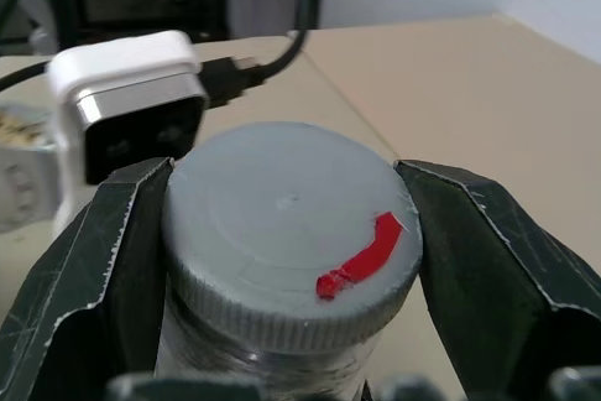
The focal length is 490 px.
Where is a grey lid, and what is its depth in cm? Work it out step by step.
Position in the image: (286, 232)
Edge pixels: (165, 237), (421, 237)
Apparent size = 421 - 165 = 256 px
True size: about 4.3 cm
Distance = focal length * true size / apparent size = 490 * 4.3 / 256 = 8.2 cm
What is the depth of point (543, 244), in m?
0.065
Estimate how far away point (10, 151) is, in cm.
22.1
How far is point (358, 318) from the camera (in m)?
0.071
